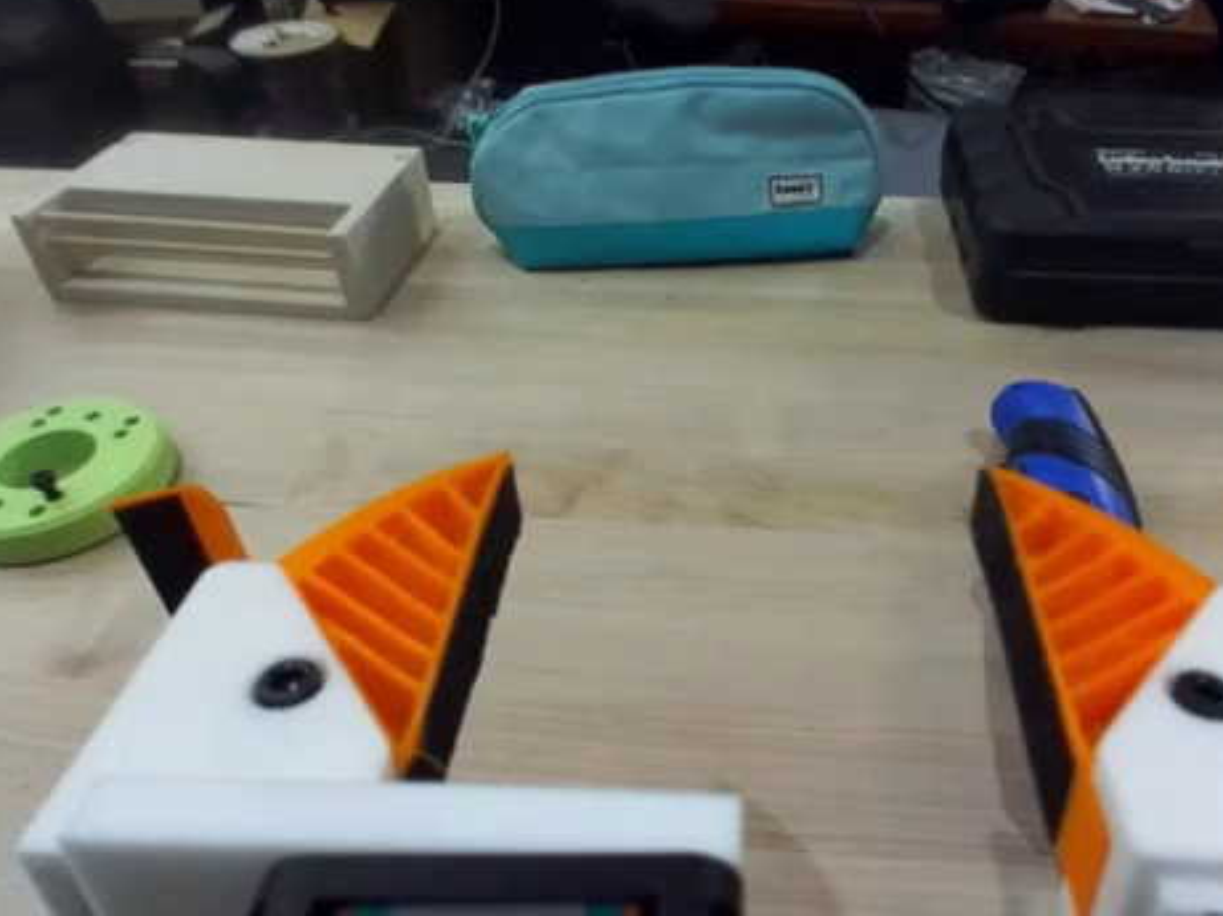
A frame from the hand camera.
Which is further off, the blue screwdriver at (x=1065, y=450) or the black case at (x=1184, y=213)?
The black case.
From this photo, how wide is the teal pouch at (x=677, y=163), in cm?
10.8 cm.
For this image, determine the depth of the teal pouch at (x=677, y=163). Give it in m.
0.545 m.
